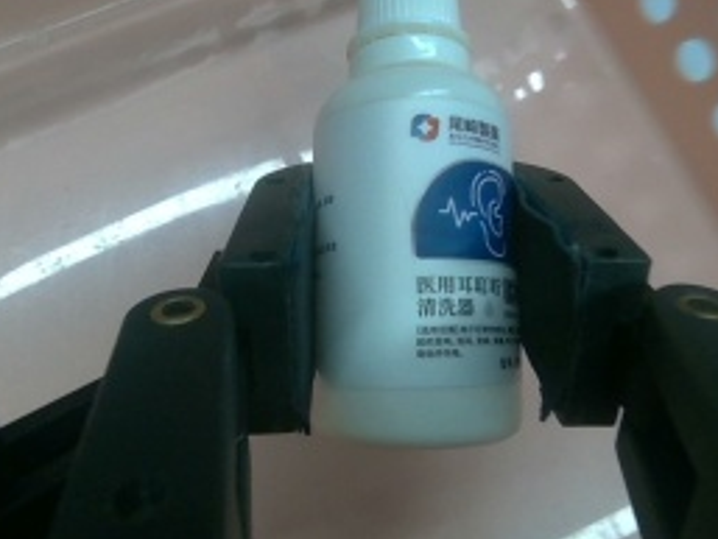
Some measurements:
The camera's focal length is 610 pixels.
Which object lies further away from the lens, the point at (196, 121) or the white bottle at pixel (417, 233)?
the point at (196, 121)

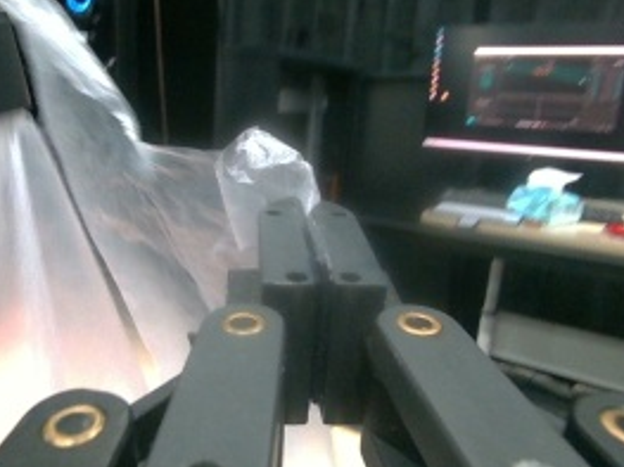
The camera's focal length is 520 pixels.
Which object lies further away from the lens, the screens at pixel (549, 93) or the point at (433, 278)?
the point at (433, 278)

